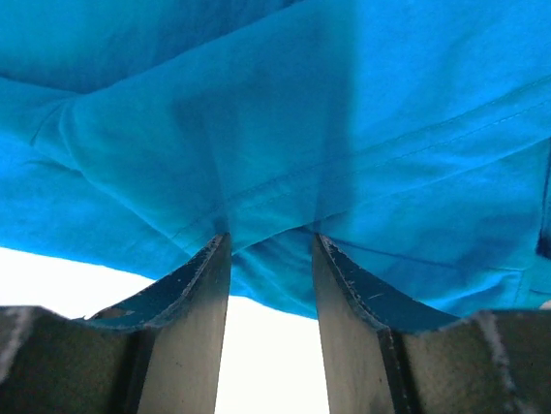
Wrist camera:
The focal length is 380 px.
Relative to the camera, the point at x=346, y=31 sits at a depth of 0.11 m.
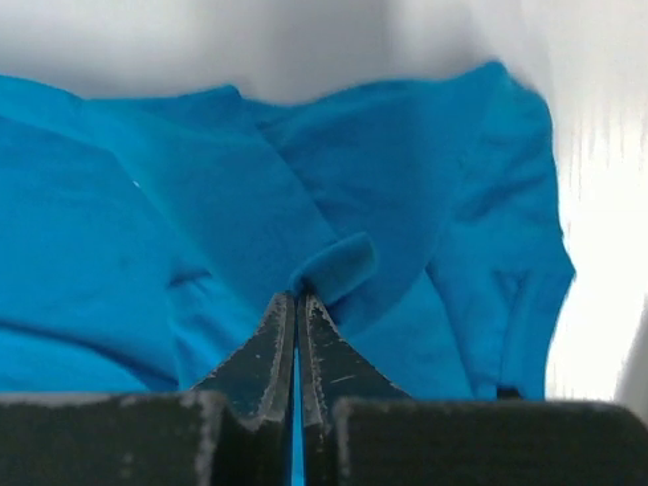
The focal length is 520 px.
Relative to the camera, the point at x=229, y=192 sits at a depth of 0.27 m.
